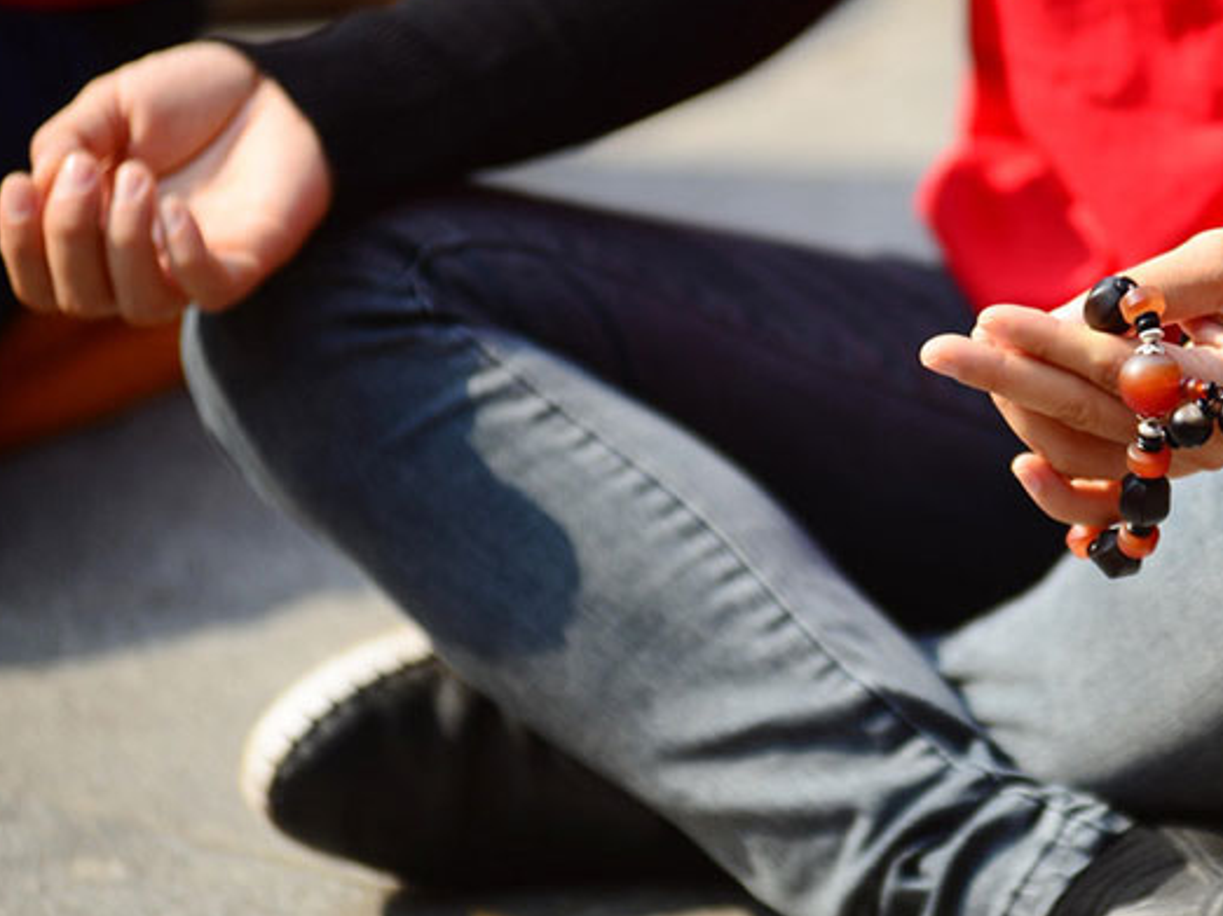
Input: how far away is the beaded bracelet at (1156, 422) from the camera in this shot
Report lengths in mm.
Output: 1150 mm
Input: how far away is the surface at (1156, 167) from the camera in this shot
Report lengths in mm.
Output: 1441 mm
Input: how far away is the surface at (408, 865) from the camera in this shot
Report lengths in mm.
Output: 1507 mm
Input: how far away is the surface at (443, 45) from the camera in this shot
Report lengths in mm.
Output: 1468 mm
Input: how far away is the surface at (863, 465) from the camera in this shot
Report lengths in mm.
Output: 1514 mm
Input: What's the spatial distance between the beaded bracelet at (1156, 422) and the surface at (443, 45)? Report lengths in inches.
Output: 18 in
